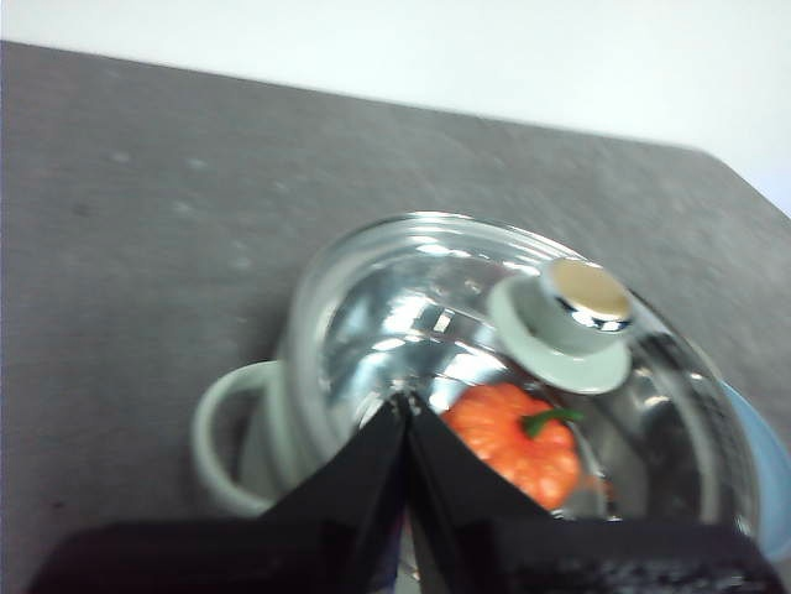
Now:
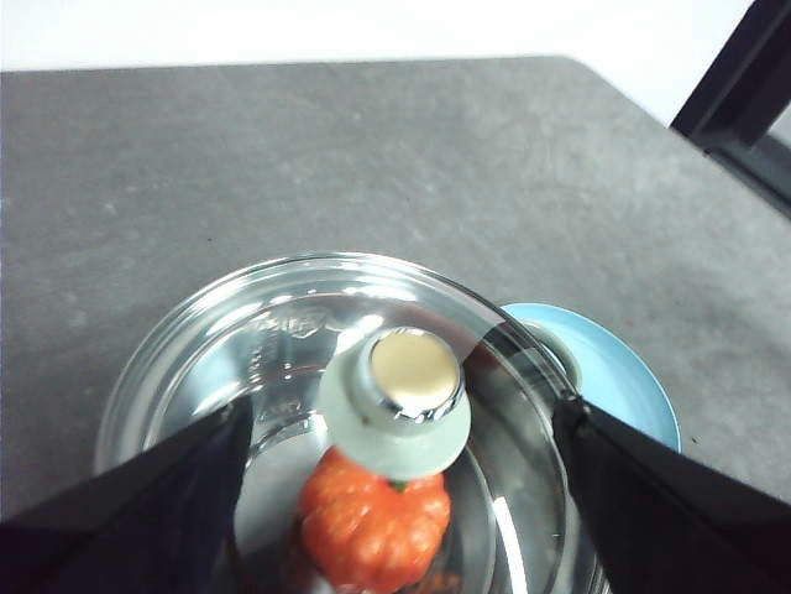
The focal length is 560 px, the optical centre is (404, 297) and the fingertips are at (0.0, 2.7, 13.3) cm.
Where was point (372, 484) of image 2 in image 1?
[506, 423]
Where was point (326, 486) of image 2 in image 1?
[465, 414]
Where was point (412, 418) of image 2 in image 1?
[581, 324]
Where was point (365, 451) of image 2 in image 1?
[530, 353]
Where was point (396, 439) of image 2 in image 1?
[556, 352]
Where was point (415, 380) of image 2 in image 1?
[587, 297]
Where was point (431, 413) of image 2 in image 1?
[600, 323]
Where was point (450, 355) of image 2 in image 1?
[619, 288]
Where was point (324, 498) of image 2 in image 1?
[462, 422]
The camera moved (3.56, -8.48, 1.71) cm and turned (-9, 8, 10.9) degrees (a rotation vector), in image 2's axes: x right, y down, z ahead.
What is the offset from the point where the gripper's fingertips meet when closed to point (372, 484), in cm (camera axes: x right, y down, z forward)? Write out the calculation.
Match in image 1: (506, 423)
Lens distortion: small
Corrected for the turn = (506, 423) rotated by (9, -8, -10.9) degrees = (439, 319)
Parallax in y = 319 − 484 = -165 px
Pixels from centre = 319 − 297 = 22 px
Depth = (focal length × move down − pixels from centre × move ahead) / parallax = (560 × (-8.48) − 22 × 1.71) / (-165) = (-4748.8 − 37.62) / (-165) = -4786.42 / (-165) = 29.0 cm
Right of the camera = (x − centre x) × depth / focal length = (372 − 404) × 29.0 / 560 = -1.7 cm
Down from the camera = (y − centre y) × depth / focal length = (484 − 297) × 29.0 / 560 = 9.7 cm
From the fingertips = (right, down, depth) − fingertips = (-1.7, 9.7, 29.0) − (0.0, 2.7, 13.3) = (-1.7, 7.0, 15.7) cm
Would closing now pinch that exact spot? no
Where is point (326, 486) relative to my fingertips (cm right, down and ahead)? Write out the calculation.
Match in image 1: (465, 414)
Lens distortion: small
Corrected for the turn = (465, 414) rotated by (9, -8, -10.9) degrees = (399, 318)
Parallax in y = 318 − 486 = -168 px
Pixels from centre = 318 − 297 = 21 px
Depth = (focal length × move down − pixels from centre × move ahead) / parallax = (560 × (-8.48) − 21 × 1.71) / (-168) = (-4748.8 − 35.91) / (-168) = -4784.71 / (-168) = 28.5 cm
Right of the camera = (x − centre x) × depth / focal length = (326 − 404) × 28.5 / 560 = -4.0 cm
Down from the camera = (y − centre y) × depth / focal length = (486 − 297) × 28.5 / 560 = 9.6 cm
From the fingertips = (right, down, depth) − fingertips = (-4.0, 9.6, 28.5) − (0.0, 2.7, 13.3) = (-4.0, 6.9, 15.2) cm
Would closing now pinch that exact spot? no
